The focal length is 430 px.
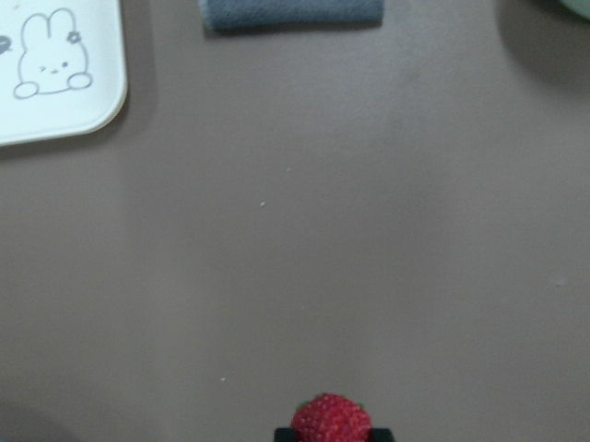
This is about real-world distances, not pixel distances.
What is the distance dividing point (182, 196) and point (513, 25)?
0.244 metres

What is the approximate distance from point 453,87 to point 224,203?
16.7cm

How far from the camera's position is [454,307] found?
0.265 meters

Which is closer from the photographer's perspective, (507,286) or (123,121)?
(507,286)

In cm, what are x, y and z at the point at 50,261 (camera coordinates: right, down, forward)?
(-17.1, 3.0, 29.6)

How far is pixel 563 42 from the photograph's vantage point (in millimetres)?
270

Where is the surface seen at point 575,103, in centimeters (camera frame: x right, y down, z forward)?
(17.5, -7.3, 26.7)

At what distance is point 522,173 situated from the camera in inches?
10.51

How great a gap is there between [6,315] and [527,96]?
14.94 inches

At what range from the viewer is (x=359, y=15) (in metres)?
0.276

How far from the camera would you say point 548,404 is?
255 mm

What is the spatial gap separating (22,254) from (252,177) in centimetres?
17.2

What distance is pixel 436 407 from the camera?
10.31 inches

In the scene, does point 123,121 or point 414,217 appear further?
point 123,121

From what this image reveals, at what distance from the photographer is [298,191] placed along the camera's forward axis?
11.07 inches

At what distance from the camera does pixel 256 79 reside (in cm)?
29.0

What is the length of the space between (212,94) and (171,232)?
0.099 metres

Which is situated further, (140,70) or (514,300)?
(140,70)

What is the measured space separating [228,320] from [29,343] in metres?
0.141

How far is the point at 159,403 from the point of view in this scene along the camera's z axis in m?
0.281

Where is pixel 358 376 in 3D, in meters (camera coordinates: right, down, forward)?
(0.039, 0.099, 0.268)
